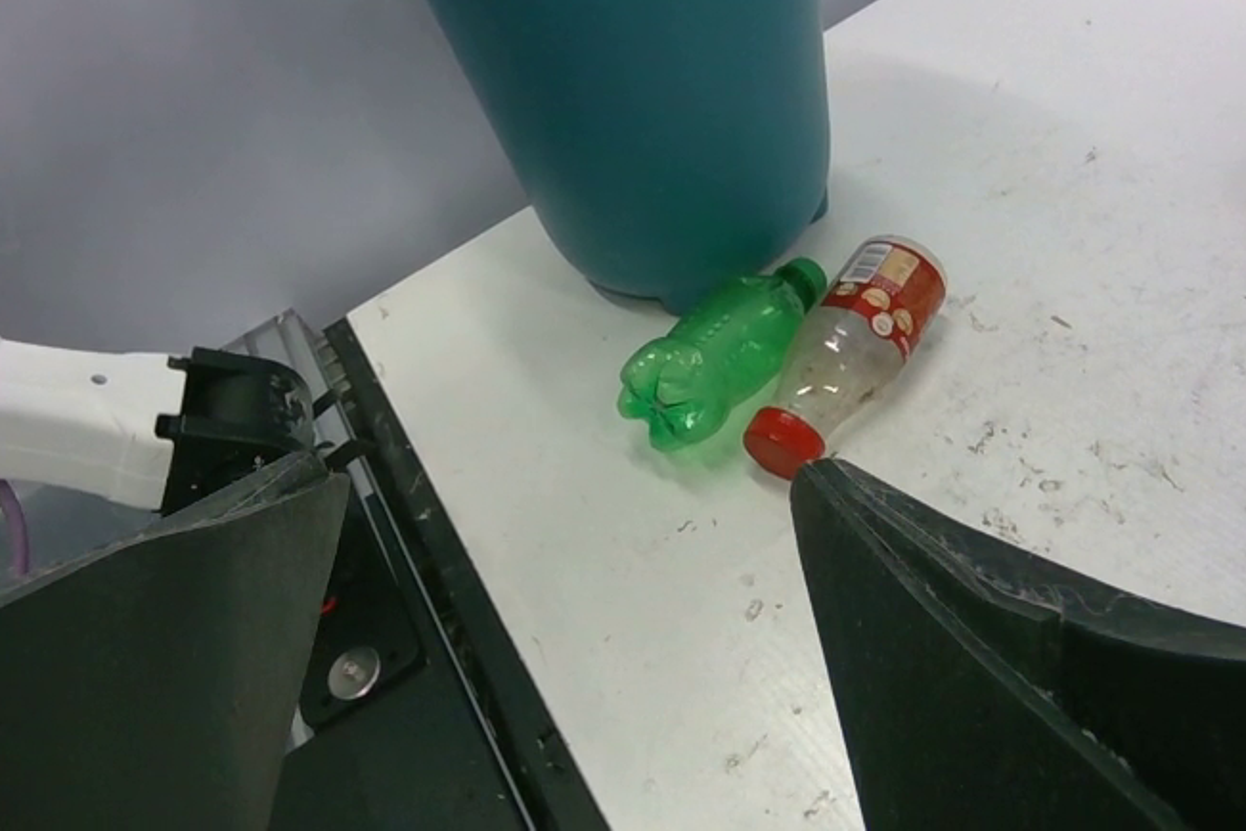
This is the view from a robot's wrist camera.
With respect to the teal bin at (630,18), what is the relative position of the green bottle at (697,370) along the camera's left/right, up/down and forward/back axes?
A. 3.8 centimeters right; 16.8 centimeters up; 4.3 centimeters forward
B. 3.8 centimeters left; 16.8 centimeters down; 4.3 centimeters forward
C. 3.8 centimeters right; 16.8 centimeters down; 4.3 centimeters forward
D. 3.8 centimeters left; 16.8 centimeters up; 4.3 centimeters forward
C.
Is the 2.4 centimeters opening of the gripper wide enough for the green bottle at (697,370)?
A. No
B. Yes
A.
